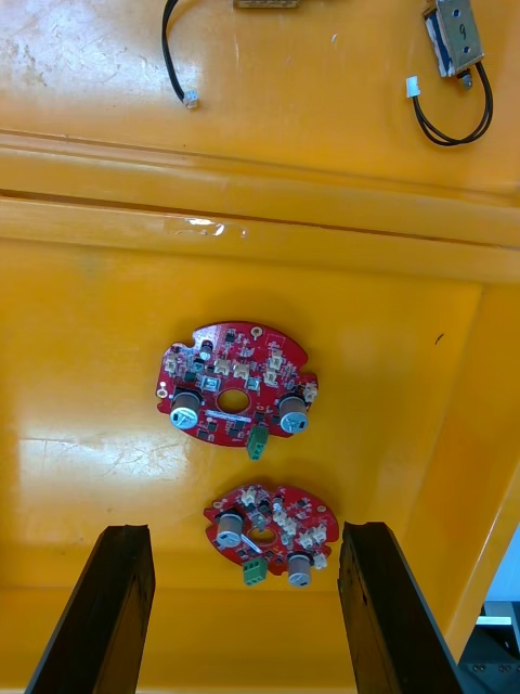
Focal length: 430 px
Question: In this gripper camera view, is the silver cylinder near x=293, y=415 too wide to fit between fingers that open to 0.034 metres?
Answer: nope

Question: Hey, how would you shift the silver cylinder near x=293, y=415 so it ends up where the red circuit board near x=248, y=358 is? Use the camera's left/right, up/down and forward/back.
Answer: left by 0.025 metres, up by 0.033 metres, back by 0.004 metres

